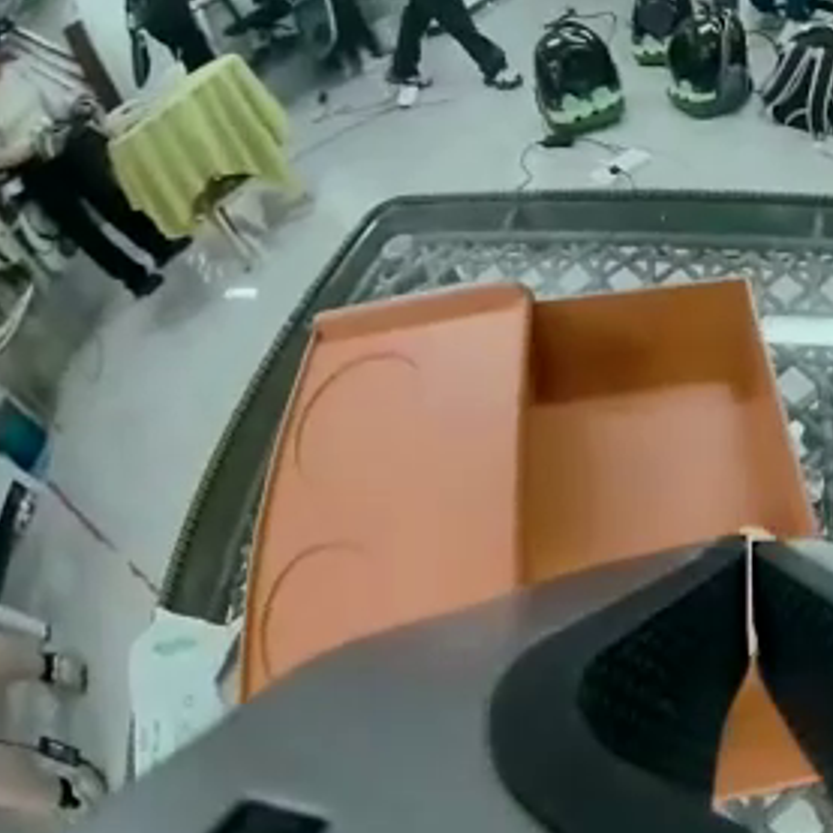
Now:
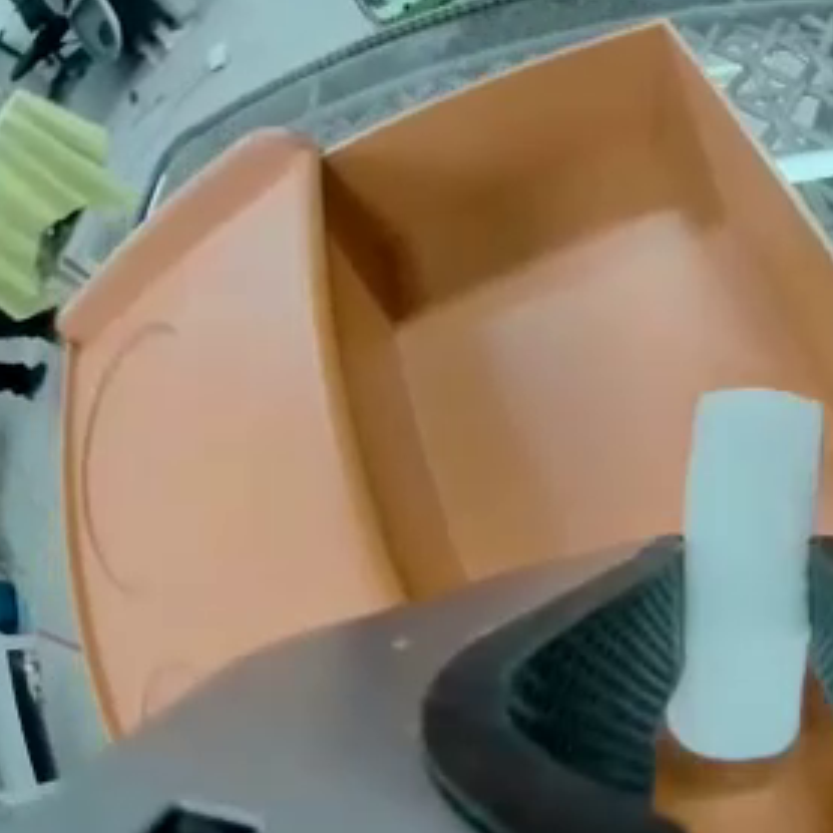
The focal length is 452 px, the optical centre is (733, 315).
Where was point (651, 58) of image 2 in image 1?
[733, 300]
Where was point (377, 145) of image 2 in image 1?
[570, 306]
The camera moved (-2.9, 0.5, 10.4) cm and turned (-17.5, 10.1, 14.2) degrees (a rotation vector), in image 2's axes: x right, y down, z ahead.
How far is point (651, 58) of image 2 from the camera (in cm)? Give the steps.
Same point in image 1: (733, 300)
Lens distortion: too large to triangulate
Estimated depth ≈ 14.5 cm
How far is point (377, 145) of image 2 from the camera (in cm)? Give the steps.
Same point in image 1: (570, 306)
Lens distortion: too large to triangulate
Estimated depth ≈ 11.8 cm
